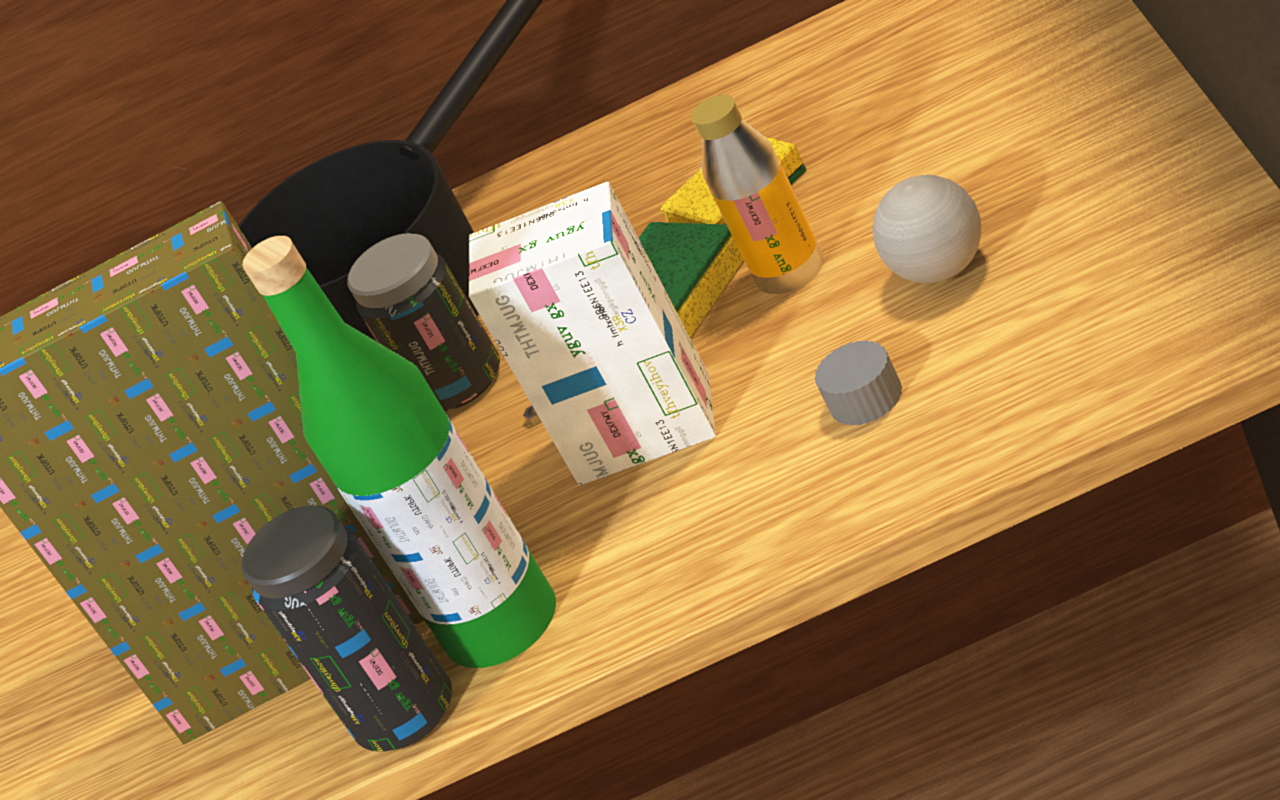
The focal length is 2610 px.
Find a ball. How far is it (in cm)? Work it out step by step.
Pixel: (926, 229)
Opposite edges: (888, 267), (965, 190)
Span in pixels = √((965 − 888)² + (267 − 190)²) = 109 px
Real span ≈ 6.8 cm
Depth = focal length × real span ÷ span in pixels = 2610 × 6.8 ÷ 109 = 162.8 cm
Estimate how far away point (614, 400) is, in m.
1.626
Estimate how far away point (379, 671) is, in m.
1.508
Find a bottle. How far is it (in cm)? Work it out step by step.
Pixel: (406, 474)
Opposite edges: (334, 482), (446, 414)
Span in pixels = √((446 − 334)² + (482 − 414)²) = 131 px
Real span ≈ 7.5 cm
Depth = focal length × real span ÷ span in pixels = 2610 × 7.5 ÷ 131 = 149.4 cm
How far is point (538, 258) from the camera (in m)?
1.571
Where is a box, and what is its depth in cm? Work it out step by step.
Pixel: (591, 334)
Opposite edges: (525, 213), (653, 458)
Span in pixels = √((653 − 525)² + (458 − 213)²) = 276 px
Real span ≈ 17.7 cm
Depth = focal length × real span ÷ span in pixels = 2610 × 17.7 ÷ 276 = 167.4 cm
